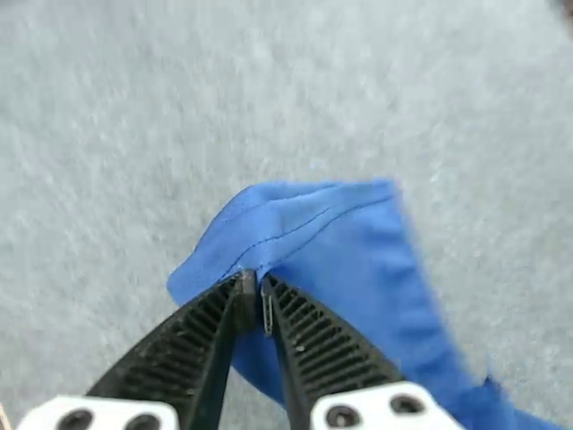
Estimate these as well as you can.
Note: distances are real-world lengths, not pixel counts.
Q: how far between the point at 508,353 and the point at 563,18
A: Roughly 0.341 m.
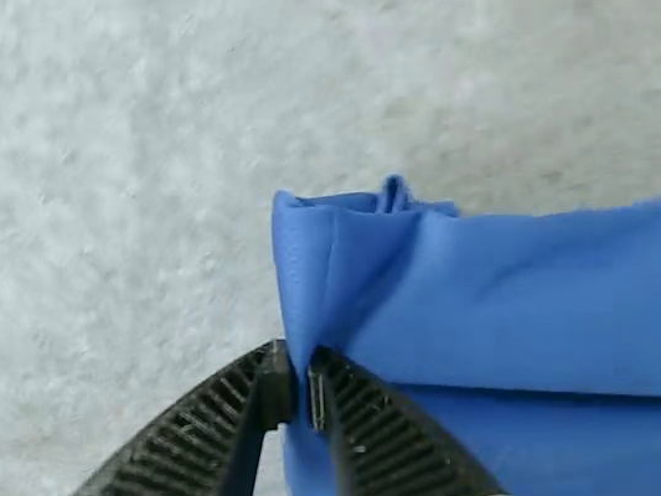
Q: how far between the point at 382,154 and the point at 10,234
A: Roughly 0.193 m.
